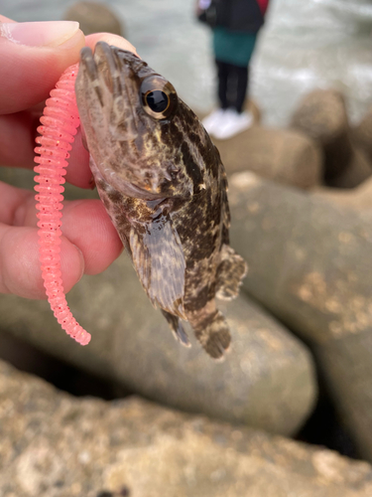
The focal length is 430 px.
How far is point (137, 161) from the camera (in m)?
0.086
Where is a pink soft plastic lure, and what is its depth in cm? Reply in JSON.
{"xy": [52, 193], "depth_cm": 8.5}
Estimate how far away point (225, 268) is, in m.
0.115
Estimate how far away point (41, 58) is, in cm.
9.5
